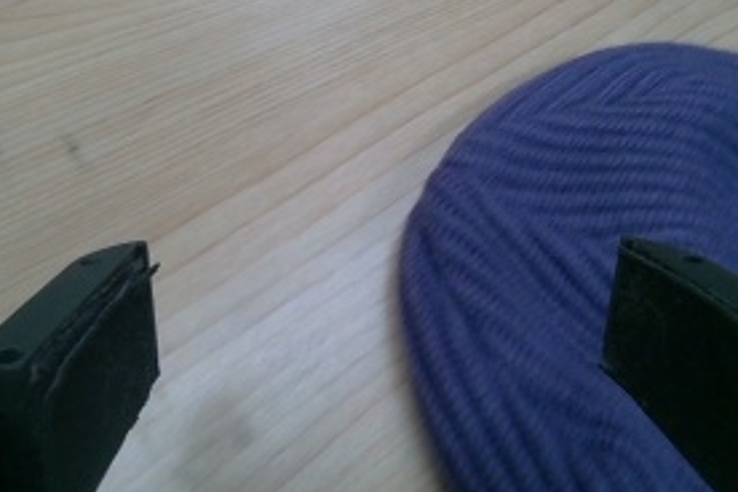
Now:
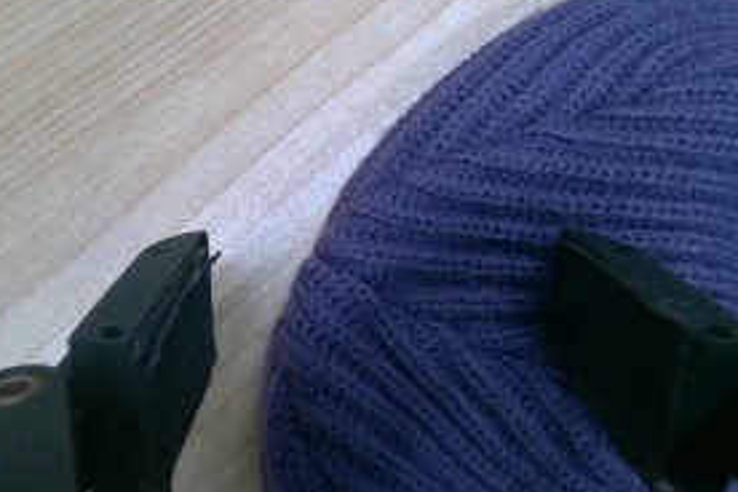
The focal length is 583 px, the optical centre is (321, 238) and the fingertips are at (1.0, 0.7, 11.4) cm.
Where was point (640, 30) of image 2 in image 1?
[639, 63]
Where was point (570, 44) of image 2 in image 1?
[596, 71]
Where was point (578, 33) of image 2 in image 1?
[601, 66]
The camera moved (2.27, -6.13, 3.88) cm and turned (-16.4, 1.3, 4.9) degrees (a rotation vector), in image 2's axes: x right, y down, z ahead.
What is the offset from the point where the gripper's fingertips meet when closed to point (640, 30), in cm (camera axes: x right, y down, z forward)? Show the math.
Match in image 1: (639, 63)
Lens distortion: small
Corrected for the turn = (639, 63) rotated by (16.4, -1.3, -4.9) degrees = (642, -170)
Shift in y = -170 - 30 = -200 px
Pixels from centre = -170 - 238 = -408 px
Depth = (focal length * move down - pixels from centre * move ahead) / shift = (583 * (-6.13) - (-408) * 3.88) / (-200) = (-3573.79 - (-1583.04)) / (-200) = -1990.75 / (-200) = 10.0 cm
Right of the camera = (x - centre x) * depth / focal length = (640 - 321) * 10.0 / 583 = 5.5 cm
Down from the camera = (y - centre y) * depth / focal length = (30 - 238) * 10.0 / 583 = -3.6 cm
From the fingertips = (right, down, depth) - fingertips = (5.5, -3.6, 10.0) - (1.0, 0.7, 11.4) = (4.5, -4.3, -1.4) cm
Between the fingers? no
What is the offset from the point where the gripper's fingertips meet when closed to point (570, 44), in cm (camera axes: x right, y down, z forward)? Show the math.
Match in image 1: (596, 71)
Lens distortion: small
Corrected for the turn = (596, 71) rotated by (16.4, -1.3, -4.9) degrees = (593, -156)
Shift in y = -156 - 44 = -200 px
Pixels from centre = -156 - 238 = -394 px
Depth = (focal length * move down - pixels from centre * move ahead) / shift = (583 * (-6.13) - (-394) * 3.88) / (-200) = (-3573.79 - (-1528.72)) / (-200) = -2045.07 / (-200) = 10.2 cm
Right of the camera = (x - centre x) * depth / focal length = (570 - 321) * 10.2 / 583 = 4.4 cm
Down from the camera = (y - centre y) * depth / focal length = (44 - 238) * 10.2 / 583 = -3.4 cm
From the fingertips = (right, down, depth) - fingertips = (4.4, -3.4, 10.2) - (1.0, 0.7, 11.4) = (3.4, -4.1, -1.2) cm
Between the fingers? no
